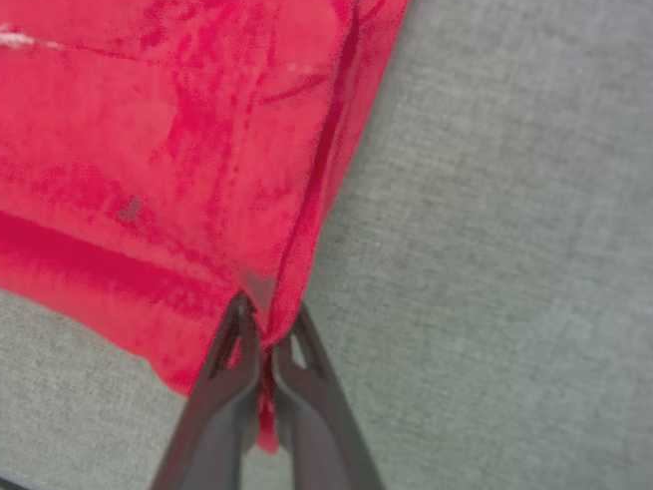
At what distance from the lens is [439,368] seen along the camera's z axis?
127mm

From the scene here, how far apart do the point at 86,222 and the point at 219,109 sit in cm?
4.5

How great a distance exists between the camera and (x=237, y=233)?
11.3 centimetres

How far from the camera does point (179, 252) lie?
119mm

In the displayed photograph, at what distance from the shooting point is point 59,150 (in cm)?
11.9

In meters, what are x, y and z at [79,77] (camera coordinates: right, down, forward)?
(-0.062, -0.043, 0.118)

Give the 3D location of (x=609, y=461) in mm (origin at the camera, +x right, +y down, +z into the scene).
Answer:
(71, 55, 128)

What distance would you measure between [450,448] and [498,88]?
9.1 cm

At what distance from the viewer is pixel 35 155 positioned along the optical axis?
0.390 feet

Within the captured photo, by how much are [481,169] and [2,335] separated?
0.456 ft

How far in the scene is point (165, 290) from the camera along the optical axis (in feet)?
0.394

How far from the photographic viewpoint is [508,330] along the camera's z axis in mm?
126

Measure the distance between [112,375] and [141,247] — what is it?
40 millimetres

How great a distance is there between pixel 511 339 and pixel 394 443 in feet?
0.132

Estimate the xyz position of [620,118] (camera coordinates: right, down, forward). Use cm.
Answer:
(6.8, -2.9, 12.4)

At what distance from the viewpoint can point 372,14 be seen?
12.0 centimetres

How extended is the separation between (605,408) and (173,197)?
11.9 cm

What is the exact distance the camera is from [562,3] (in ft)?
0.403
